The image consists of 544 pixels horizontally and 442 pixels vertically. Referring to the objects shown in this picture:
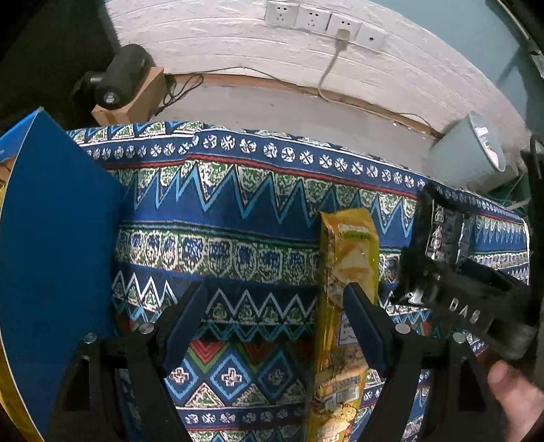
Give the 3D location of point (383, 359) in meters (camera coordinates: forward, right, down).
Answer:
(0.059, 0.040, 0.050)

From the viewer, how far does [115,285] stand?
0.429ft

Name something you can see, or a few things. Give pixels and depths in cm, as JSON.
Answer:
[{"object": "yellow snack pack", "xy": [346, 271], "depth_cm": 12.6}]

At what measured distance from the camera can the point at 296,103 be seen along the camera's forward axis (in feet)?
2.12

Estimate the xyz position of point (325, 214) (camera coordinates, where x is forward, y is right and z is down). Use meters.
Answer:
(0.142, 0.036, -0.005)

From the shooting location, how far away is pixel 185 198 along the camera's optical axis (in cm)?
13.5

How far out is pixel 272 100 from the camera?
638 millimetres

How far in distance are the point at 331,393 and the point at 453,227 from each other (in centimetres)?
16.7

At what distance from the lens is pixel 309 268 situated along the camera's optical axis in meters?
0.15

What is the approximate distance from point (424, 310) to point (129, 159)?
31.4 cm

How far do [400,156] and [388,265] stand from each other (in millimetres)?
672

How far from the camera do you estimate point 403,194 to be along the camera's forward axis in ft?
0.54

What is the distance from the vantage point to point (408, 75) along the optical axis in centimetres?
47.7

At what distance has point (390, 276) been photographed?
16.2cm

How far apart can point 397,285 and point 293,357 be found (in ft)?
0.36

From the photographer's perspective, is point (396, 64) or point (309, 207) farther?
point (396, 64)

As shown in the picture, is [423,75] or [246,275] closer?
[246,275]

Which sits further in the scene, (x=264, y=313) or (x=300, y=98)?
(x=300, y=98)
